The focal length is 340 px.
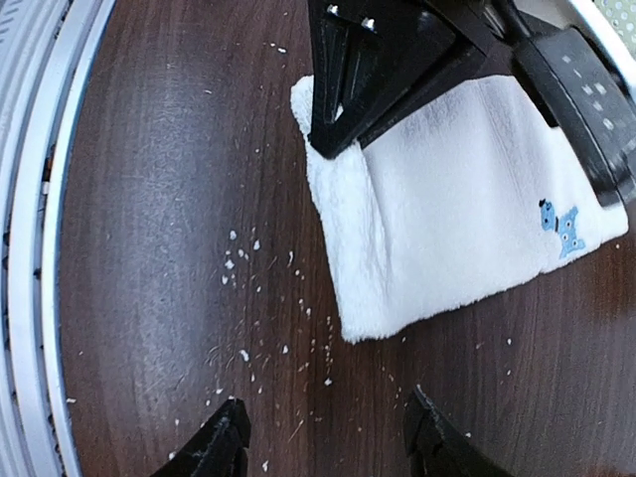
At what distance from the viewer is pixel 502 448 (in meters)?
0.179

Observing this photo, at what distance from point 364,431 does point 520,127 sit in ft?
0.727

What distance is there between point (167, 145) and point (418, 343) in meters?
0.178

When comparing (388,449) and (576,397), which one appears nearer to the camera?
(388,449)

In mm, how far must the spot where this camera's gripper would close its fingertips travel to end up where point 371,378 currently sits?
86

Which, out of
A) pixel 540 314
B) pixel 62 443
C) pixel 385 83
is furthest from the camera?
pixel 540 314

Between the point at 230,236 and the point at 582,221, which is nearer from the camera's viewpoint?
the point at 230,236

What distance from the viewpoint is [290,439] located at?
0.528 ft

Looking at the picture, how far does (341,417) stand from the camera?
6.56 inches

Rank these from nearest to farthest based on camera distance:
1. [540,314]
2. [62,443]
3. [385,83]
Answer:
[385,83]
[62,443]
[540,314]

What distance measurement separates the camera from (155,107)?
16.9cm

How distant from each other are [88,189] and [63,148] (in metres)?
0.036

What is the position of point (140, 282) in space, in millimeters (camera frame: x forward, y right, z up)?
(158, -96, -24)

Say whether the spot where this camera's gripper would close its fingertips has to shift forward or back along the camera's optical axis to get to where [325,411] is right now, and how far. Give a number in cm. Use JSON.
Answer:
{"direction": "forward", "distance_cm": 7.4}

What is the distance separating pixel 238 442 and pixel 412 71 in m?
0.133

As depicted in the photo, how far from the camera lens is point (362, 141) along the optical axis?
0.474ft

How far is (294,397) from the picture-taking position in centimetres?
16.4

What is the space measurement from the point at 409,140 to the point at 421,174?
2.1cm

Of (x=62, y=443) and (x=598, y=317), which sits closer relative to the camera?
(x=62, y=443)

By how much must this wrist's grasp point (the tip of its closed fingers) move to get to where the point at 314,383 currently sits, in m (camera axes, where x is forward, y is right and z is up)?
(0.075, -0.006, -0.023)

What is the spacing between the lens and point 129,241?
16.0 centimetres

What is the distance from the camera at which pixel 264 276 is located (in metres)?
0.169

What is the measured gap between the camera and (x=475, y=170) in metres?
0.190

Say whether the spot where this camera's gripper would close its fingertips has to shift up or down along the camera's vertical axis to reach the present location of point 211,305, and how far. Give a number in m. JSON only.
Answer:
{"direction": "up", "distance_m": 0.019}

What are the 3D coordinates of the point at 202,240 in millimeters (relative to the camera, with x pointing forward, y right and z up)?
(166, -62, -2)

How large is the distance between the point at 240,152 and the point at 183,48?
8.4cm

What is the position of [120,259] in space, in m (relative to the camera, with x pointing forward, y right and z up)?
(0.158, -0.108, -0.012)
